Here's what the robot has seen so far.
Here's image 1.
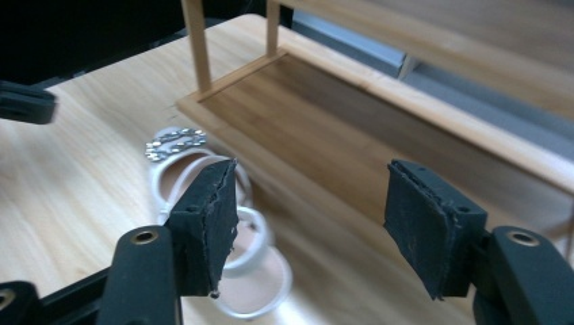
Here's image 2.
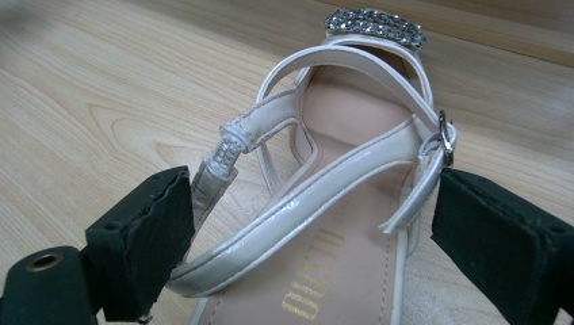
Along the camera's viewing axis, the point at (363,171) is 96 mm out.
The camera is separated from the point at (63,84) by 226 mm.
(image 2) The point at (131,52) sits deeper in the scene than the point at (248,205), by 78 mm.
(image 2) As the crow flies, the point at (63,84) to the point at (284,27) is 180 mm.
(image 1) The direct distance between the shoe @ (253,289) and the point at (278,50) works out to 375 mm.
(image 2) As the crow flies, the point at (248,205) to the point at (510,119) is 167 mm.
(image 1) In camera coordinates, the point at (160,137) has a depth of 307 mm.
